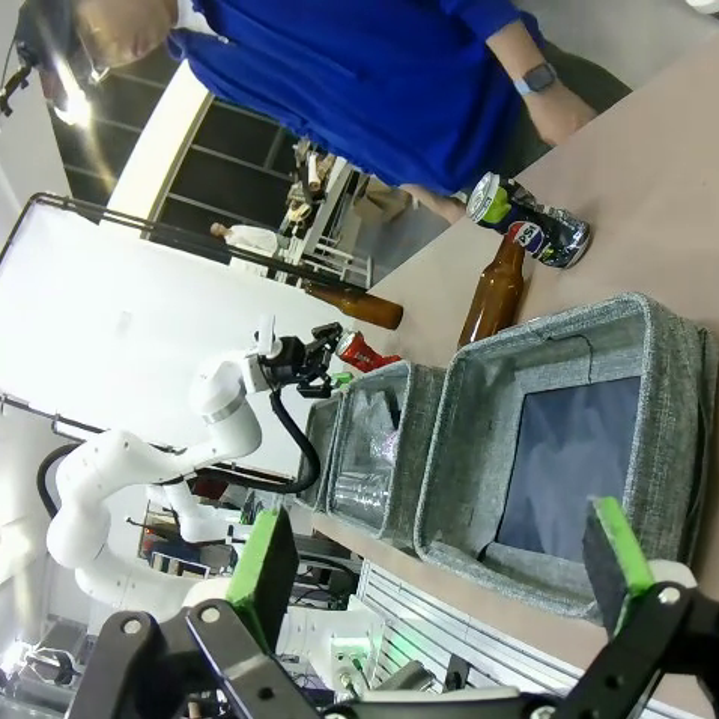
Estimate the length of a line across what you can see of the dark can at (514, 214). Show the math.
True span ≈ 13.3 cm
Endpoints: (474, 191), (584, 254)
Span in the image = sqrt((584 - 474)^2 + (254 - 191)^2) = 127 px
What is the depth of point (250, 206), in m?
4.835
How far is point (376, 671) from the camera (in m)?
1.003
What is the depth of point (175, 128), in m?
4.086
